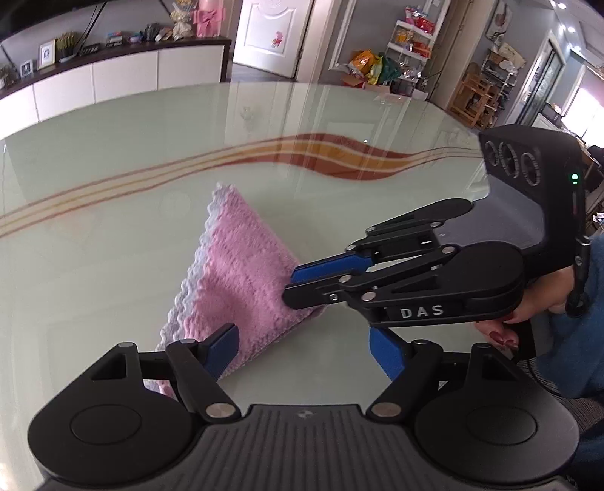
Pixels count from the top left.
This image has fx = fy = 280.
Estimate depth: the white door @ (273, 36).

About 199.8 centimeters.

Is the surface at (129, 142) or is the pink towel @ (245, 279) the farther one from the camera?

Farther: the surface at (129, 142)

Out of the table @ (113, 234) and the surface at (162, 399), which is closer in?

It's the surface at (162, 399).

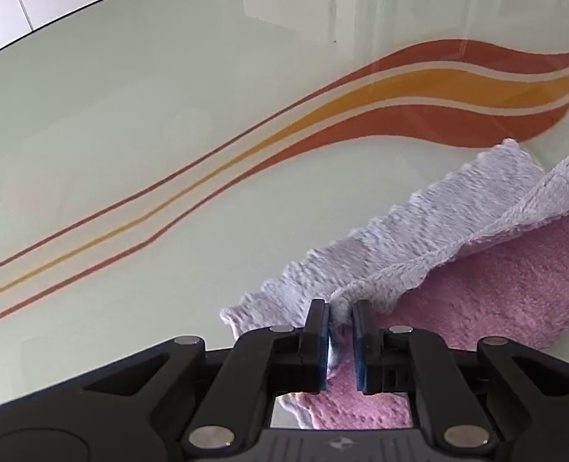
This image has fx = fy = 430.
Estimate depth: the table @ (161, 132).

About 33.2 centimeters.

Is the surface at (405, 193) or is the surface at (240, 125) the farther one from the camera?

Farther: the surface at (240, 125)

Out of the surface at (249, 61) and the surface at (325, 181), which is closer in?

It's the surface at (325, 181).

